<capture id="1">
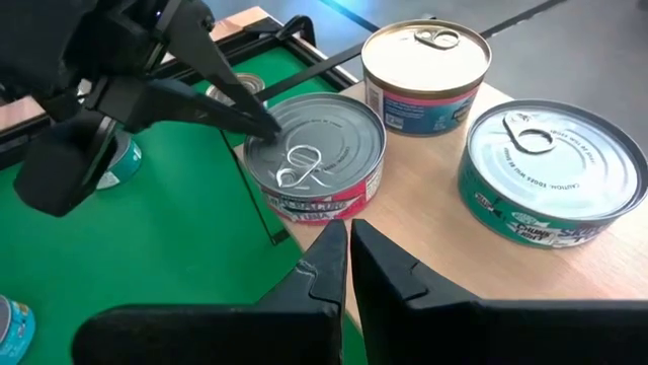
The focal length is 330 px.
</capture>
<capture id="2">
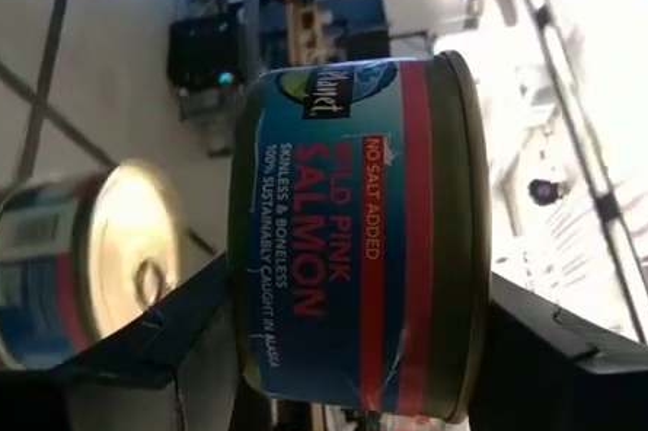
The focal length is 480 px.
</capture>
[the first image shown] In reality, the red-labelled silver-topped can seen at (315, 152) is 0.083 metres wide.
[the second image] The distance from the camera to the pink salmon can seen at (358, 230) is 0.080 metres.
